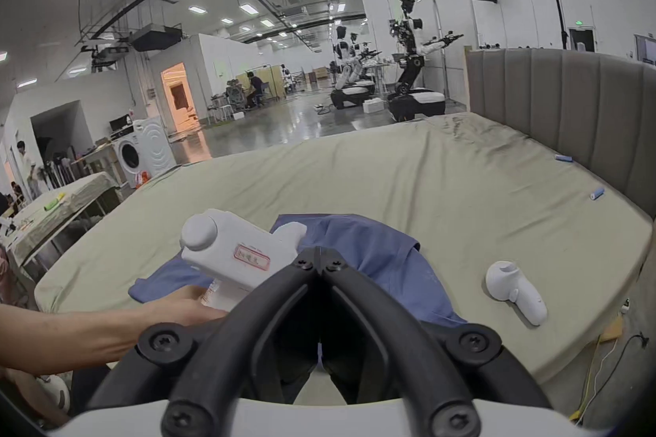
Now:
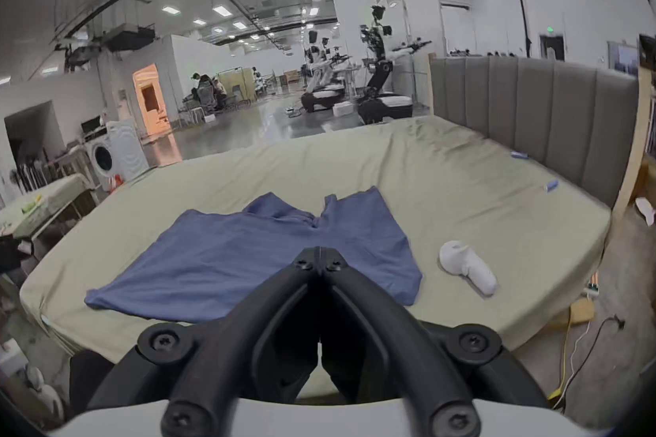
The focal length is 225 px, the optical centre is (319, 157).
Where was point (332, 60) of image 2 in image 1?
[361, 56]
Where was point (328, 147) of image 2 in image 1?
[359, 146]
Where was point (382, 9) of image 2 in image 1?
[411, 2]
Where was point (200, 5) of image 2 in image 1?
[226, 4]
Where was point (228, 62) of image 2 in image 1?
[257, 60]
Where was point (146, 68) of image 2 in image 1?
[174, 67]
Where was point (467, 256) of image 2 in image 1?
[517, 281]
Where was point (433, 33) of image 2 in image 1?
[464, 26]
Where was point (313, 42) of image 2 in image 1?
[341, 38]
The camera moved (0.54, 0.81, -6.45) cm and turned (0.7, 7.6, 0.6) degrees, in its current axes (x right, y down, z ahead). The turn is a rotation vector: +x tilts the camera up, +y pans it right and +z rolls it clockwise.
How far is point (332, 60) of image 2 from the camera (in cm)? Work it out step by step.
In image 1: (361, 56)
Lens distortion: too large to triangulate
Depth ≈ 392.5 cm
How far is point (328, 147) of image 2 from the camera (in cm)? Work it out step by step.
In image 1: (359, 146)
Lens distortion: small
With the camera's turn undone = (359, 146) rotated by (-0.7, -7.6, -0.6) degrees = (329, 149)
Disparity in y = 149 - 147 = 2 px, too small to triangulate
Depth ≈ 102.1 cm
